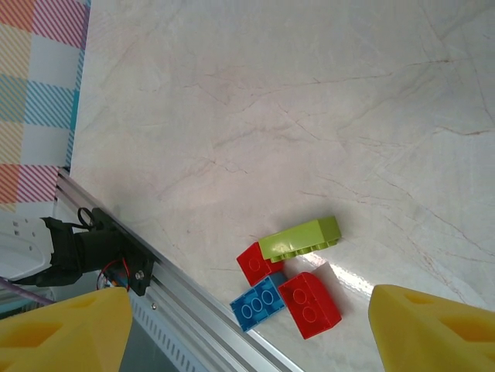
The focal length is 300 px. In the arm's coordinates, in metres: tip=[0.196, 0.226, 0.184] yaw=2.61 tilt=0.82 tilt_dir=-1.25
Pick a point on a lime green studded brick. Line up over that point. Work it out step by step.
Lime green studded brick: at (301, 238)
Going straight down, the gripper lands at: (395, 240)
Offset right in the picture ~ -0.063 m
Offset up in the picture ~ 0.001 m
Picture right, in the arm's axes = (cos(yaw), sin(yaw)) = (cos(2.61), sin(2.61)) = (-0.862, 0.507)
Picture up, in the arm's axes = (-sin(yaw), cos(yaw)) = (-0.507, -0.862)
Move = offset right * picture right + offset up * picture up = -0.063 * (-0.862, 0.507) + 0.001 * (-0.507, -0.862) = (0.054, -0.033) m
New position = tip + move = (0.196, 0.226) + (0.054, -0.033) = (0.250, 0.193) m
Length of the move = sqrt(0.054**2 + (-0.033)**2) = 0.063 m
Lined up to begin with (within 0.02 m)? 0.063 >= 0.02, so no
